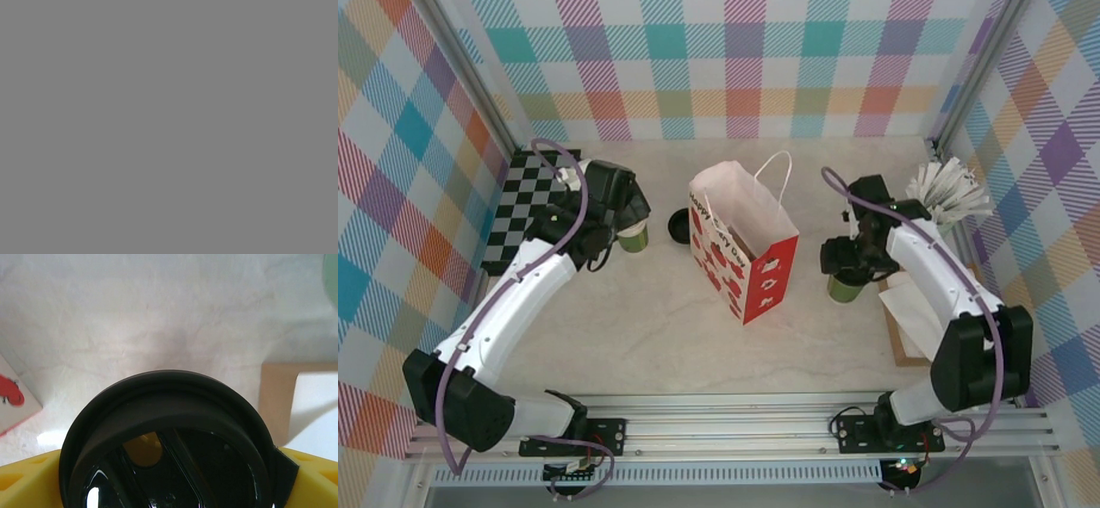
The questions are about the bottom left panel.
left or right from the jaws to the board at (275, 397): right
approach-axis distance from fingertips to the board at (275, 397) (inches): 3.3
